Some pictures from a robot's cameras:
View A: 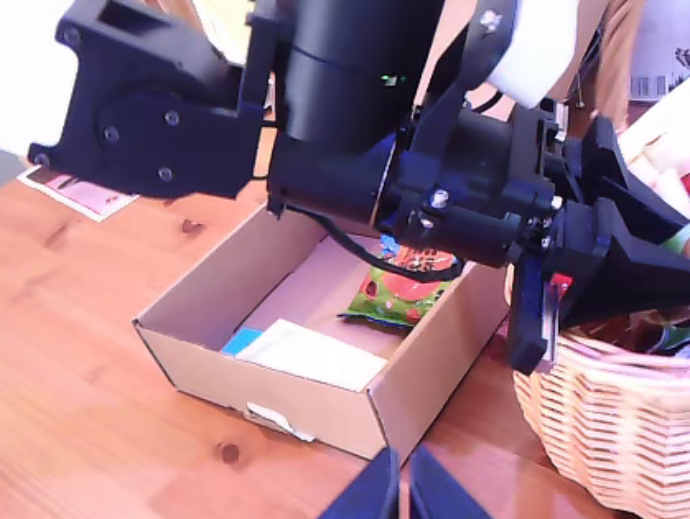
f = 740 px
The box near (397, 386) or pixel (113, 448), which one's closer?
the box near (397, 386)
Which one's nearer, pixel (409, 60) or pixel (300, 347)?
Pixel (409, 60) is closest.
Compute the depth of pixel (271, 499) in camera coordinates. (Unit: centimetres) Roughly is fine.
It's 44 centimetres away.
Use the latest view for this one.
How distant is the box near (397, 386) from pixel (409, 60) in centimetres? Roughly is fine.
The distance is about 19 centimetres.
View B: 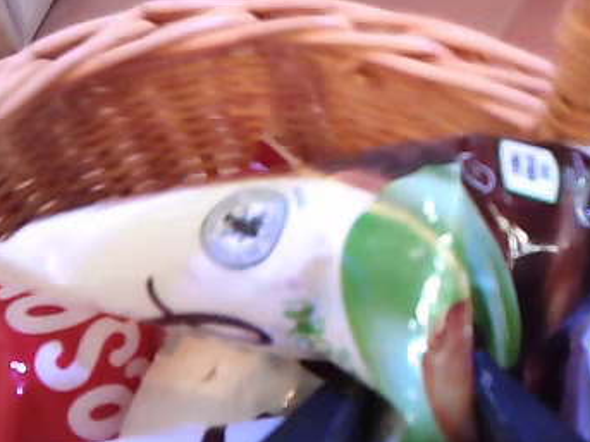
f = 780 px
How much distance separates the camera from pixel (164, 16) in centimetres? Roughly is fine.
21 centimetres from the camera.
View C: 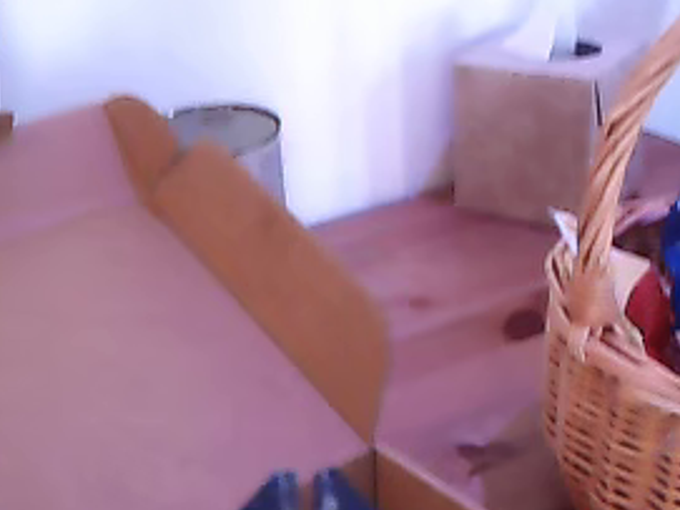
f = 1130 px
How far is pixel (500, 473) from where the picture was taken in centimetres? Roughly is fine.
Looks like 59 centimetres.
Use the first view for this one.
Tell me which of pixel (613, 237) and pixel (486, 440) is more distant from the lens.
Pixel (486, 440) sits farther back.
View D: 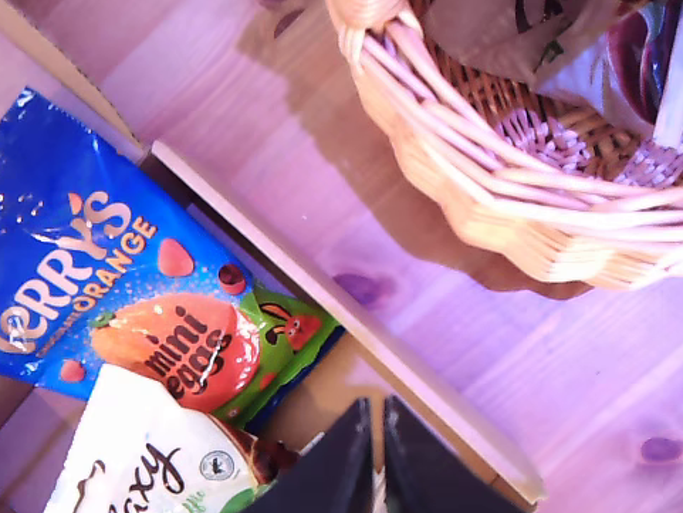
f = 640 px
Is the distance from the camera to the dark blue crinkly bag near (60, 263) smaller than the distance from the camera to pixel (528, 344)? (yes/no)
Yes
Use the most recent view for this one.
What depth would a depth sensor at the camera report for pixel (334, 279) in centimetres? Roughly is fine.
Pixel (334, 279) sits about 31 centimetres away.
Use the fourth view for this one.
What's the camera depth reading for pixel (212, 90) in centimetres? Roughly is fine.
It's roughly 32 centimetres from the lens.
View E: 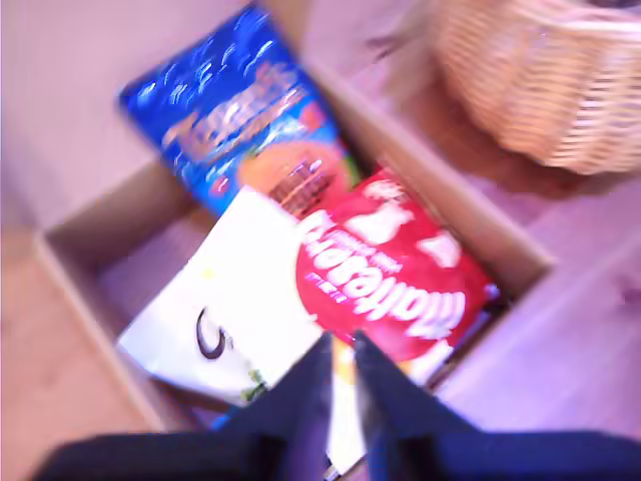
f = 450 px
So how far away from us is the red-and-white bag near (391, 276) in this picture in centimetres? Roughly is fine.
Approximately 24 centimetres.
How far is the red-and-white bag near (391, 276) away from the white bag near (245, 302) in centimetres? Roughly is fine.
Just about 8 centimetres.
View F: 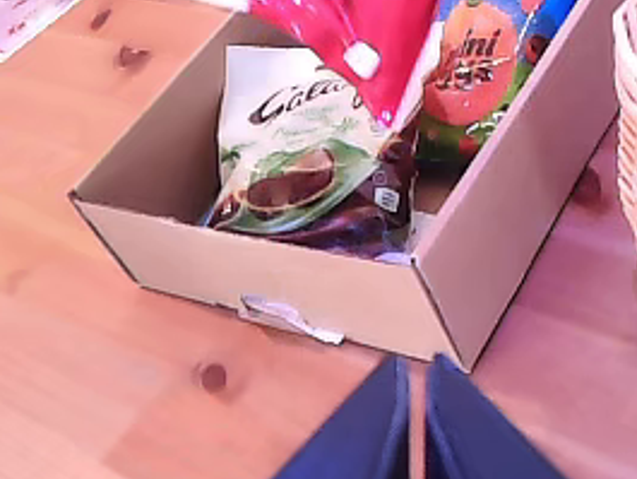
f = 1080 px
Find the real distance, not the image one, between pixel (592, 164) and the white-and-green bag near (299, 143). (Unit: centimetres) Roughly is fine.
The distance is about 14 centimetres.
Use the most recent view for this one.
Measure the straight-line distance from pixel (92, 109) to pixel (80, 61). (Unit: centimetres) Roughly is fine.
approx 7 centimetres
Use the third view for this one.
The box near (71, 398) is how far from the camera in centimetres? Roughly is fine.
I'd estimate 50 centimetres.
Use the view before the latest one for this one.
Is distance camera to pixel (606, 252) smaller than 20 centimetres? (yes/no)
No
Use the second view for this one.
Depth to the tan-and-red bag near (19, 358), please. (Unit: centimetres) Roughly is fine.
Roughly 13 centimetres from the viewpoint.
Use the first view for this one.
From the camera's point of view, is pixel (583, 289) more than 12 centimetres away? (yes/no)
Yes
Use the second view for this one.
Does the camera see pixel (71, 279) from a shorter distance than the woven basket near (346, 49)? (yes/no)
Yes
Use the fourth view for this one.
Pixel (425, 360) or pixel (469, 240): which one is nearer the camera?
Pixel (469, 240) is nearer the lens.
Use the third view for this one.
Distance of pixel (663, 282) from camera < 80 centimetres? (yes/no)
Yes
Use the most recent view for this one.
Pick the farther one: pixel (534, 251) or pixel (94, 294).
Farther: pixel (94, 294)
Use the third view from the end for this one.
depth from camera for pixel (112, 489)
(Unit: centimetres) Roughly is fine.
Depth: 27 centimetres.
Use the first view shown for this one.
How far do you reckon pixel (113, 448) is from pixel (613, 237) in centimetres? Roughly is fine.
They're about 38 centimetres apart.
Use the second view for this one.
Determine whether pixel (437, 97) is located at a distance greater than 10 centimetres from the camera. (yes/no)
Yes
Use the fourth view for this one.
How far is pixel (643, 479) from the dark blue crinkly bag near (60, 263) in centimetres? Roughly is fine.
Somewhere around 26 centimetres.
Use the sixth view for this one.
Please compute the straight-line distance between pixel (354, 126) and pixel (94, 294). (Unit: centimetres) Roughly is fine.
Straight line: 16 centimetres.
